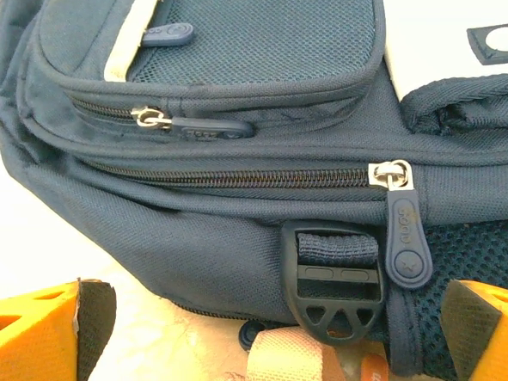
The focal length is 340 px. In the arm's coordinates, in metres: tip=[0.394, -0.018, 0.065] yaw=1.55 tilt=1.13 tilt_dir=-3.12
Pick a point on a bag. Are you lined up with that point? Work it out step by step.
Bag: at (215, 228)
Where the gripper would land if lowered vertically: (281, 320)
Error right in the image ≈ -0.024 m
Error up in the image ≈ 0.030 m
Image right, in the arm's axes = (cos(yaw), sin(yaw)) = (cos(1.55), sin(1.55)) = (0.021, 1.000)
Image up, in the arm's axes = (-sin(yaw), cos(yaw)) = (-1.000, 0.021)
Move = error right × image right + error up × image up = -0.024 × (0.021, 1.000) + 0.030 × (-1.000, 0.021) = (-0.031, -0.023) m
Goal = tip + move = (0.394, -0.018) + (-0.031, -0.023) = (0.363, -0.041) m
Distance to move = √((-0.031)² + (-0.023)²) = 0.039 m
Lined up (within 0.02 m)? 0.039 ≥ 0.02, so no
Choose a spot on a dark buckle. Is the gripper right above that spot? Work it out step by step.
Dark buckle: at (338, 279)
Where the gripper would land if lowered vertically: (281, 320)
Error right in the image ≈ 0.019 m
Error up in the image ≈ 0.008 m
Image right, in the arm's axes = (cos(yaw), sin(yaw)) = (cos(1.55), sin(1.55)) = (0.021, 1.000)
Image up, in the arm's axes = (-sin(yaw), cos(yaw)) = (-1.000, 0.021)
Move = error right × image right + error up × image up = 0.019 × (0.021, 1.000) + 0.008 × (-1.000, 0.021) = (-0.008, 0.019) m
Goal = tip + move = (0.394, -0.018) + (-0.008, 0.019) = (0.386, 0.001) m
Distance to move = √((-0.008)² + 0.019²) = 0.021 m
Lined up (within 0.02 m)? 0.021 ≥ 0.02, so no
